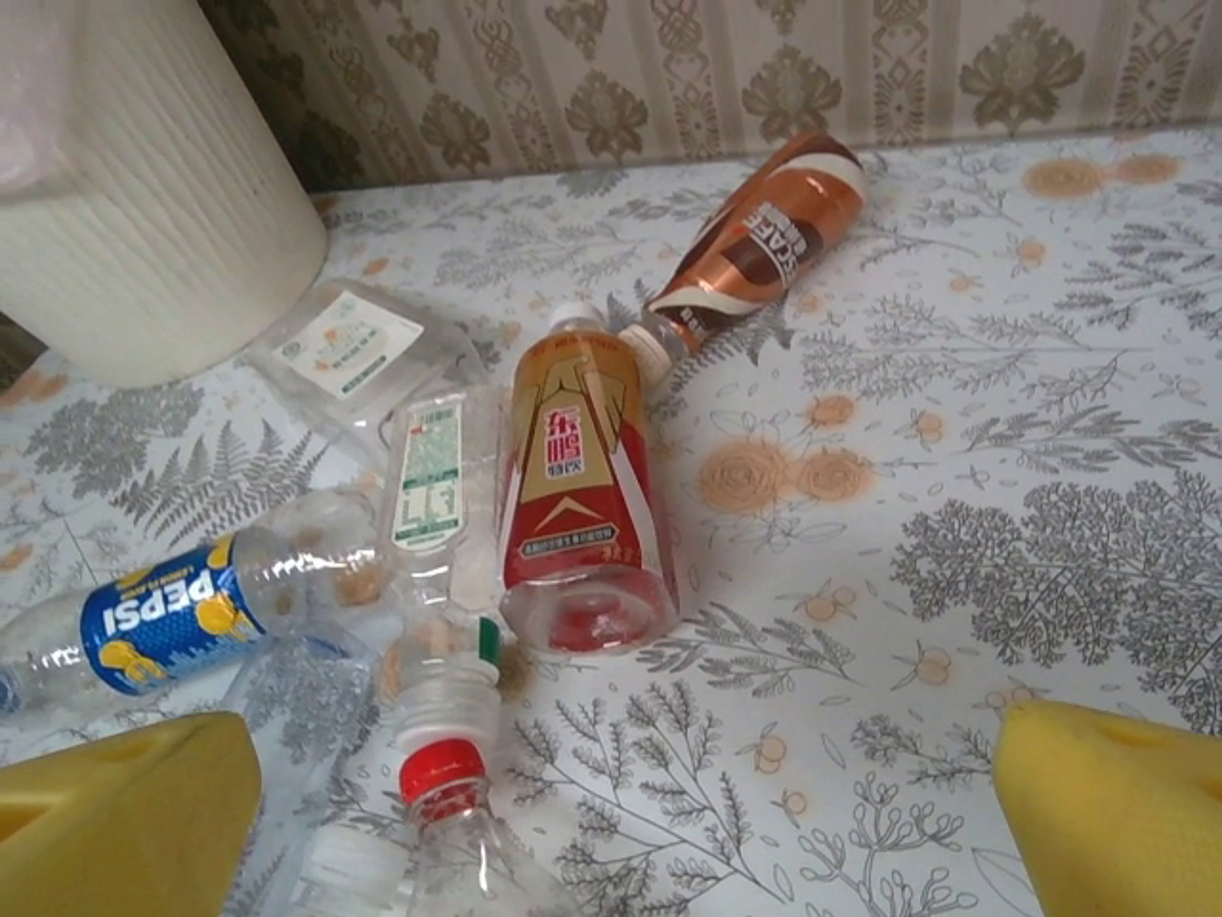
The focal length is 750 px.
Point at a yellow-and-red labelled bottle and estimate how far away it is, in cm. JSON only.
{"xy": [587, 568], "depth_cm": 27.0}
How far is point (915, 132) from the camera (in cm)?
50.5
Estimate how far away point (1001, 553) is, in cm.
29.8
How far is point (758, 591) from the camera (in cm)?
31.7
